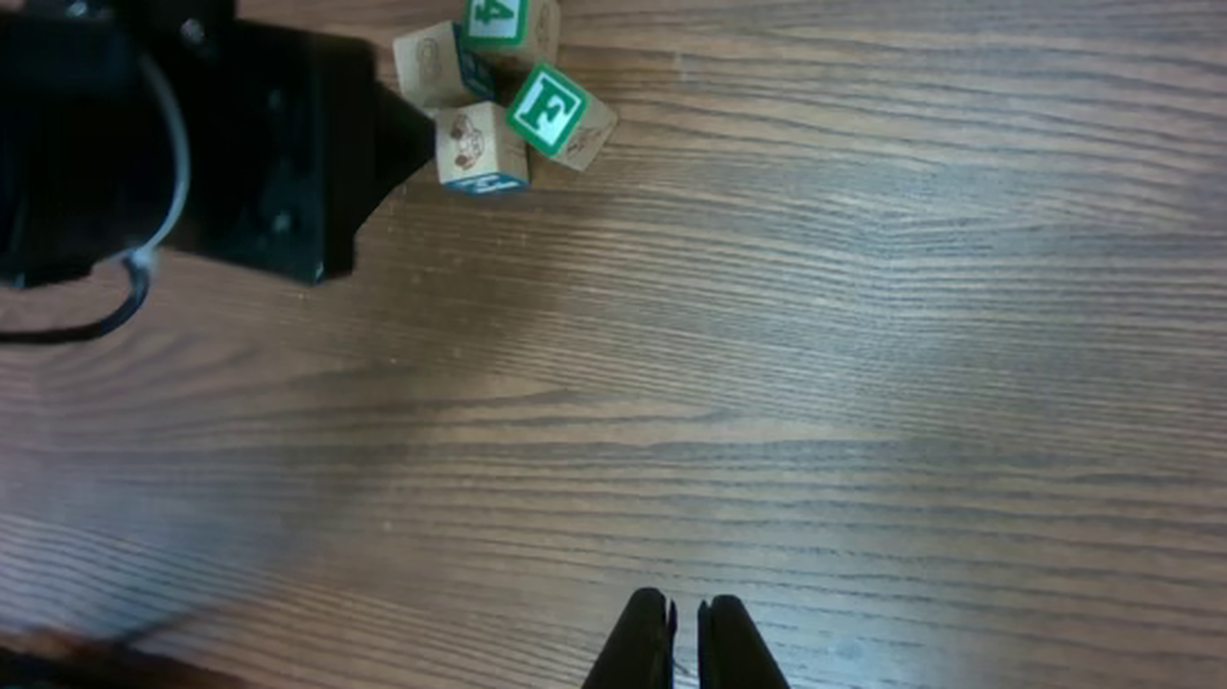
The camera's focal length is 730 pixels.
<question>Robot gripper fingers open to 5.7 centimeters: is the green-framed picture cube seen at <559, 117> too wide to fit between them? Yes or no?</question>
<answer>No</answer>
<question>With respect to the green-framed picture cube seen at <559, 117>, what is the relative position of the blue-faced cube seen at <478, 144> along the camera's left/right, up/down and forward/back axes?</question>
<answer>3.7 centimeters left, 0.8 centimeters down, 1.1 centimeters forward</answer>
